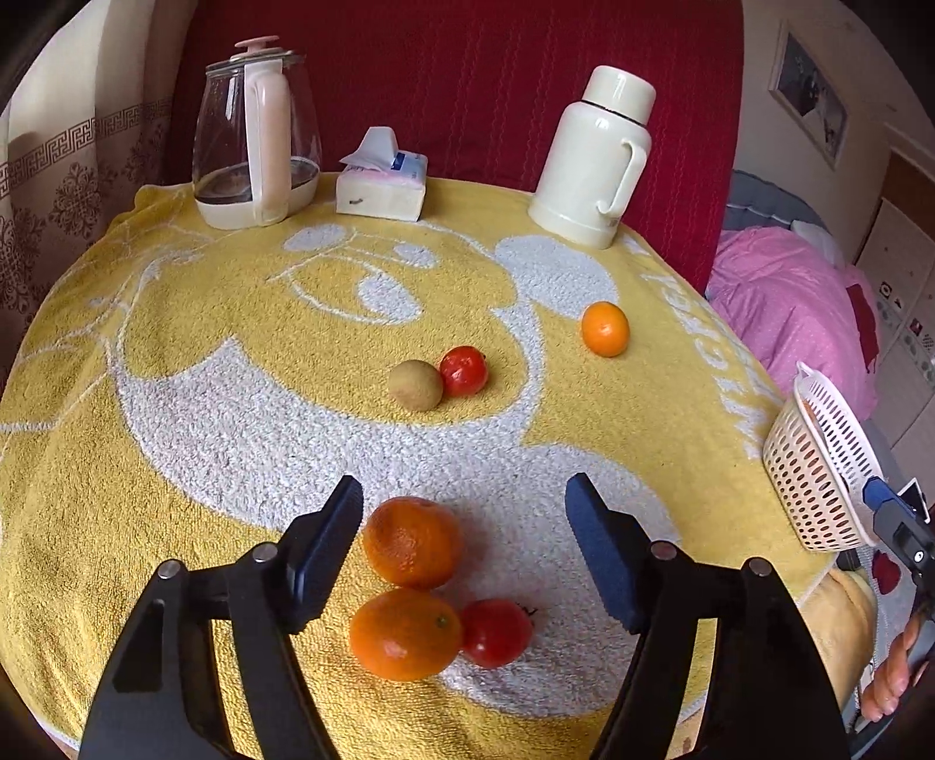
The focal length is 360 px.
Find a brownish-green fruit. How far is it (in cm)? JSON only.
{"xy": [415, 384], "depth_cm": 18.5}
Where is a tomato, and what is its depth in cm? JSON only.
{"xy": [496, 632], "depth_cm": 10.8}
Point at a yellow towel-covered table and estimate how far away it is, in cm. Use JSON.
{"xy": [176, 350], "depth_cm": 18.2}
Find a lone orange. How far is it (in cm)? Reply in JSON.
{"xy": [605, 328], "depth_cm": 25.3}
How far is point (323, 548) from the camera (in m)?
0.078
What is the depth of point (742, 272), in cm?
106.9
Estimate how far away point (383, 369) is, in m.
0.212
